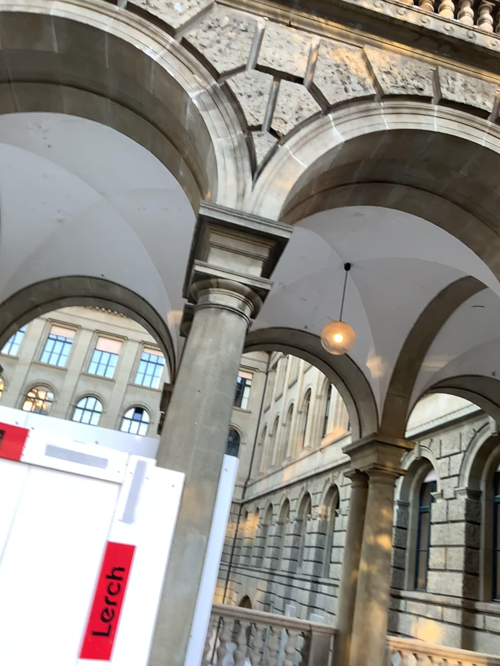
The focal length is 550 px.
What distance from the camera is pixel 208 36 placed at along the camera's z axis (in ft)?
13.5

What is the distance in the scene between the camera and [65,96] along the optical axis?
4.73 metres

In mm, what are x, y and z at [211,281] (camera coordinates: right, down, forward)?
(-238, -281, 3455)

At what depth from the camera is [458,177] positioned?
4633 mm

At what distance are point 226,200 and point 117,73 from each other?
1.59 m

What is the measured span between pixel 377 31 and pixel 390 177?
45.6 inches

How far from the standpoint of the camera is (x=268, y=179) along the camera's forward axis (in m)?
3.83

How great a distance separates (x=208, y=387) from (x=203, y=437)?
0.28m

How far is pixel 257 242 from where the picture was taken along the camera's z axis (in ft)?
11.7

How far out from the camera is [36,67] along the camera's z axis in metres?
4.43

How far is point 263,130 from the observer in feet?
12.9

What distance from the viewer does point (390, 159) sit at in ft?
15.0

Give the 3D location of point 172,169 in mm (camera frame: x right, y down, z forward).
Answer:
(-668, -1359, 4797)

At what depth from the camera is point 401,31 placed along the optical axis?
4.53 metres

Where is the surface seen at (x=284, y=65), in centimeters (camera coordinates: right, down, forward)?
(26, -195, 413)

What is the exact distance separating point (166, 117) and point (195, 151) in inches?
13.6

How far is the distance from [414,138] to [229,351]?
7.91 ft
